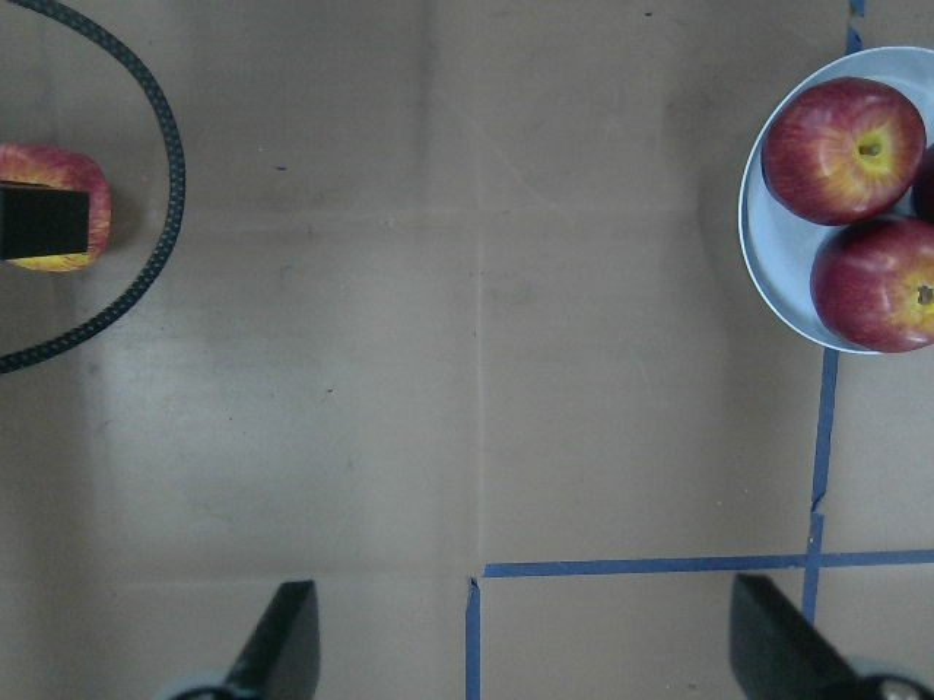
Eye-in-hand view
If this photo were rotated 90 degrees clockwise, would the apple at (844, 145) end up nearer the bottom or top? bottom
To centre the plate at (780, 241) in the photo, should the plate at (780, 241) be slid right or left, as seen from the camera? left
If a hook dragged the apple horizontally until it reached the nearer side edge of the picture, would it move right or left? right
